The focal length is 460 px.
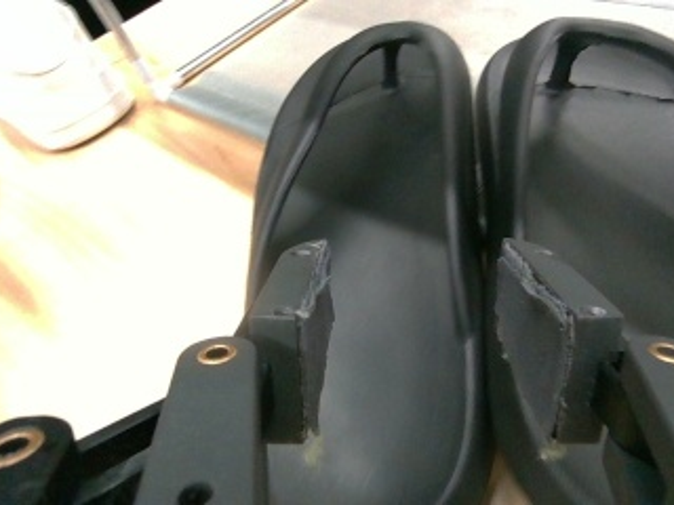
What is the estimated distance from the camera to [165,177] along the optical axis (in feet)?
1.031

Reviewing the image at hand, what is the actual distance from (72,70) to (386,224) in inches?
10.90

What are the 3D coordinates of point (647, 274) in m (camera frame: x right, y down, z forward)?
(0.111, 0.008, 0.153)

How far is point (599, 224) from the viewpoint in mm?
168

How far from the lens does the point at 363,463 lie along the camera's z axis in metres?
0.148

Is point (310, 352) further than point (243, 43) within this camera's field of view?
No

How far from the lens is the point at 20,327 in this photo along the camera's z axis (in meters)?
0.261

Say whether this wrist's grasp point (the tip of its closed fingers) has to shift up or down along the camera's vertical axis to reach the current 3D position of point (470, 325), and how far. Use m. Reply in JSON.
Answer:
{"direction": "down", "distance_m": 0.019}

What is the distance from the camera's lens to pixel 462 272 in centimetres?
16.8

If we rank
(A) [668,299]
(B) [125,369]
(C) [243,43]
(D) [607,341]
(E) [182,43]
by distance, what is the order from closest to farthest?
(D) [607,341] < (A) [668,299] < (B) [125,369] < (C) [243,43] < (E) [182,43]

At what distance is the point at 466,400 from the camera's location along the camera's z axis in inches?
5.55

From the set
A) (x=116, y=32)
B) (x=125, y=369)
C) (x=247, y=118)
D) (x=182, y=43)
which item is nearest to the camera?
(x=125, y=369)

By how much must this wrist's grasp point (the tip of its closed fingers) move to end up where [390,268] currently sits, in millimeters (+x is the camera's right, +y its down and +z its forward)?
(3, 0, 72)

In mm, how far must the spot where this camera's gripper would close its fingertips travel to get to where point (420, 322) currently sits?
59

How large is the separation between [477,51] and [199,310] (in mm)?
254

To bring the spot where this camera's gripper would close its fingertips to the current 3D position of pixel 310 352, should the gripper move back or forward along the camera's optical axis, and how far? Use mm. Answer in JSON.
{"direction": "back", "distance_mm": 34}

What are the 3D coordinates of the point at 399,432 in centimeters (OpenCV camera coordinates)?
(2.1, 5.9, 14.8)

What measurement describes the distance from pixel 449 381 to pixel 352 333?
0.042 meters

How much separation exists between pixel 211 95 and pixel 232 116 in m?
0.043

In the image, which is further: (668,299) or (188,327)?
(188,327)

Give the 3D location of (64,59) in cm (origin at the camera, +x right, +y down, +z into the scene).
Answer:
(-18.7, -13.3, 33.2)

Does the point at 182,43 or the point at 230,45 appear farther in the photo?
the point at 182,43

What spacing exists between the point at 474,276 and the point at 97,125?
1.045ft

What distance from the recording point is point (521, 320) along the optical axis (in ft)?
0.276

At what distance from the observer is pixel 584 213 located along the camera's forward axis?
172 millimetres

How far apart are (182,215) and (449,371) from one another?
197 mm

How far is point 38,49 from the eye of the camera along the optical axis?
1.056 ft
